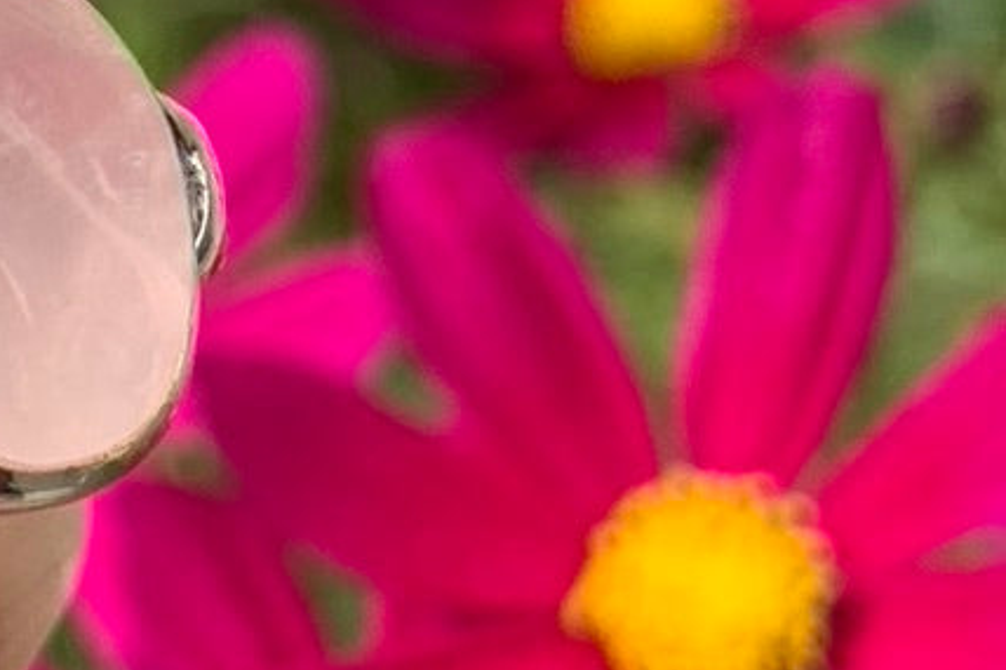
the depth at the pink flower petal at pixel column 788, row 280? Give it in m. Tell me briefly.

Estimated at 0.280 metres.

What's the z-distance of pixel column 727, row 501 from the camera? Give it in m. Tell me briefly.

About 0.283 metres from the camera.

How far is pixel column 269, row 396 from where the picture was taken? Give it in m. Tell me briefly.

Estimated at 0.273 metres.

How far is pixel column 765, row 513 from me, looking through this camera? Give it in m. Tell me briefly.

Maybe 0.283 metres.

